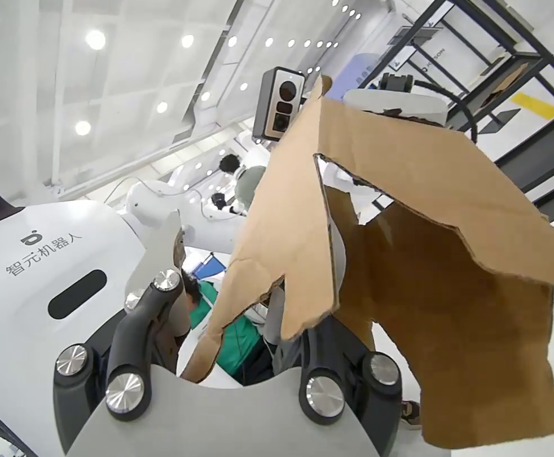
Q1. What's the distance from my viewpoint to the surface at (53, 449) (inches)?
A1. 9.3 in.

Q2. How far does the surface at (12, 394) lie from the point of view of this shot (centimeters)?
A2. 21.6 cm.

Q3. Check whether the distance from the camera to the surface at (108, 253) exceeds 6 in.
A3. Yes.

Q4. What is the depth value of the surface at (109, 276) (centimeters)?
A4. 30.1 cm.

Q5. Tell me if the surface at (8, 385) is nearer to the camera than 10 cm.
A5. No.

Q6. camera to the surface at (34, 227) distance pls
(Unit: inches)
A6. 10.9 in.

